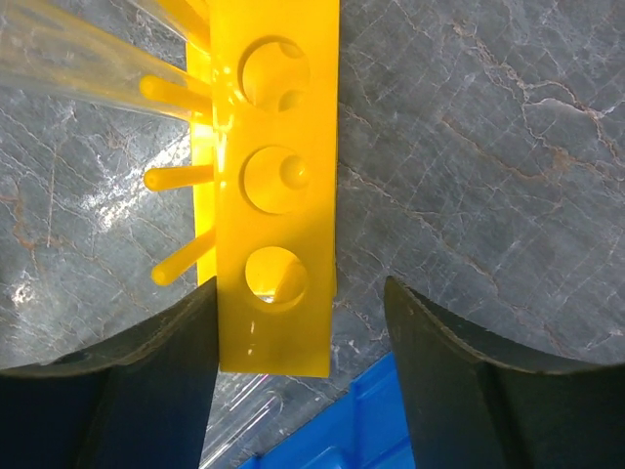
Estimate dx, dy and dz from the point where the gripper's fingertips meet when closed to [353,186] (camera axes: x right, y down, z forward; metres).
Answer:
(0.025, -0.048, 0.060)

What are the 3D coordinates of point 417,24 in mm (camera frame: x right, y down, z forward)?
(54, -106, 191)

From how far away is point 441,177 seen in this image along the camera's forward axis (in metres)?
0.20

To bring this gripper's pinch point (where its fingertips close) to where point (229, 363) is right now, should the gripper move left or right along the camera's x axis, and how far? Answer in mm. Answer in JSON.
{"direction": "left", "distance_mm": 26}

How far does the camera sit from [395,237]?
8.38 inches

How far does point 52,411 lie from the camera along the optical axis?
5.1 centimetres

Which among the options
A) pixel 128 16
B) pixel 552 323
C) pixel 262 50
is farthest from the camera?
pixel 552 323

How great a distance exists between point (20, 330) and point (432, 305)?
0.25 metres

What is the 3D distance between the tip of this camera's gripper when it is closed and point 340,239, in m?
0.07

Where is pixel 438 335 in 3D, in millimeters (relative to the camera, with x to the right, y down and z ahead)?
(30, 23, 88)

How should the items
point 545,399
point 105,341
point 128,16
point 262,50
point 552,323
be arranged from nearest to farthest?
point 545,399 → point 105,341 → point 262,50 → point 128,16 → point 552,323

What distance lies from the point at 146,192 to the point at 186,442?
152 millimetres

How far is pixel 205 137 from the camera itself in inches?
7.85

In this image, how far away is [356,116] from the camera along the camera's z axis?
0.20 metres

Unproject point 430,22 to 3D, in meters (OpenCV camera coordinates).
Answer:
(0.060, -0.107, 0.191)

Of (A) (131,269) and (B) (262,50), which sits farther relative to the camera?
(A) (131,269)

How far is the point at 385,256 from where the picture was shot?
0.21 metres

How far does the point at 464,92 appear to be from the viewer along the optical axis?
0.644 ft

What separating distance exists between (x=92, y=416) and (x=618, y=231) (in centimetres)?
25.2

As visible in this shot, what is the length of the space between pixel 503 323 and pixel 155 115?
22.8cm

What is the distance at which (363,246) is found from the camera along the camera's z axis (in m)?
0.21

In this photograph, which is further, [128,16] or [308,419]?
[308,419]

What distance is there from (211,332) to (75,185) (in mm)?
150

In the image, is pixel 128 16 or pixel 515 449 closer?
pixel 515 449

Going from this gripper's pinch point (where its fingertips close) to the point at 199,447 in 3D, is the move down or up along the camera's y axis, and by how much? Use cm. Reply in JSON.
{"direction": "down", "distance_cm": 4.2}

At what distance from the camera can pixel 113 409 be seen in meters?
0.06

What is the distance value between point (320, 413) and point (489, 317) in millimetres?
116
